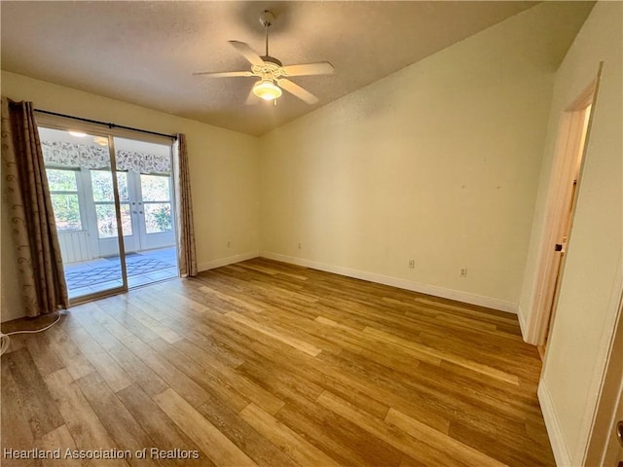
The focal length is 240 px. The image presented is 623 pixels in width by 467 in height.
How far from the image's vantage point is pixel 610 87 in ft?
4.00

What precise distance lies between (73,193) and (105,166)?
110 centimetres

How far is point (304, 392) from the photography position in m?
1.67

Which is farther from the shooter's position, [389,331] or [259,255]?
[259,255]

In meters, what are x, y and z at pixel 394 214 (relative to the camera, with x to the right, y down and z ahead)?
(1.21, -0.28, 3.50)

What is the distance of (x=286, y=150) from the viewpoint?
4605 mm

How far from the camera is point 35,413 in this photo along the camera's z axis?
4.86 ft

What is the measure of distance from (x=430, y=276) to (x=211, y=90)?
381 centimetres

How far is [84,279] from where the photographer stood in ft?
12.3

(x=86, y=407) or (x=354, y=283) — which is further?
(x=354, y=283)

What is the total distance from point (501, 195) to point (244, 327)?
3205mm

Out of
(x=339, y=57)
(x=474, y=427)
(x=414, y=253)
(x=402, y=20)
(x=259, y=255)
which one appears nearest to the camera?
(x=474, y=427)

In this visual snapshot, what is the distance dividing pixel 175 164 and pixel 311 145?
2212 millimetres

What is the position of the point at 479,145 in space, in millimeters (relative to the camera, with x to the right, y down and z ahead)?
(1964, -1030, 2828)

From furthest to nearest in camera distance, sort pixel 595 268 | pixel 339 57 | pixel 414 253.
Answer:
pixel 414 253 → pixel 339 57 → pixel 595 268

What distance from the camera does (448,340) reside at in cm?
229

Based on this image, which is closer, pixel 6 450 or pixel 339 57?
pixel 6 450

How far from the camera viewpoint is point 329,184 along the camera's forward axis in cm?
413

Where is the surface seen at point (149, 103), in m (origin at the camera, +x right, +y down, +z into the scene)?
(-2.20, -1.76, 3.28)

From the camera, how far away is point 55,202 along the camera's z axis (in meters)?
3.47

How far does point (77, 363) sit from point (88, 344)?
0.28 meters

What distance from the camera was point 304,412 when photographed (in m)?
1.52

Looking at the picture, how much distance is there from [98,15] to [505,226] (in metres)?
4.29
